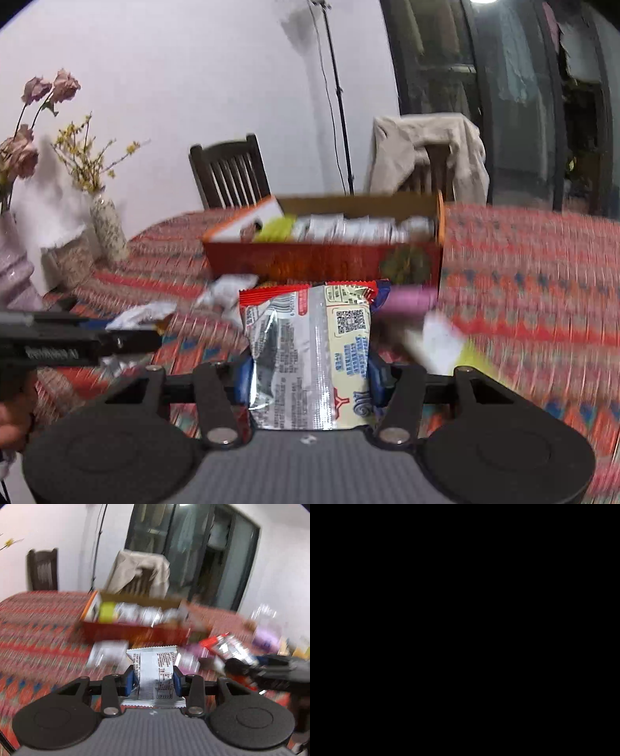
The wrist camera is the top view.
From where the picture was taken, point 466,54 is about 1669 millimeters away.
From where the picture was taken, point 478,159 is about 1047 millimeters away.
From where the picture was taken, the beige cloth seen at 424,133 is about 1128 millimeters away.
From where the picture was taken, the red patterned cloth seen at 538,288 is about 281 millimeters away.
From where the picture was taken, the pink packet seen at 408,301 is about 240 millimeters away.
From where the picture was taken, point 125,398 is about 66 millimeters away.
